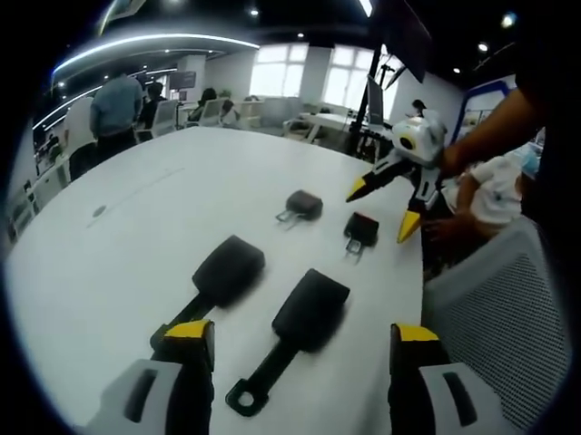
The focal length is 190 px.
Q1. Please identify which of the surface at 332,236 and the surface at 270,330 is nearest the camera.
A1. surface at 270,330

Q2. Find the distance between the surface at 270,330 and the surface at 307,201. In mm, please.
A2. 201

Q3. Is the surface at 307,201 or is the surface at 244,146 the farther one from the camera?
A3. surface at 244,146

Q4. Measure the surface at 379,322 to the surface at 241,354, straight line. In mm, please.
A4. 145

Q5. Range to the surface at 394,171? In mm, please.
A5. 280

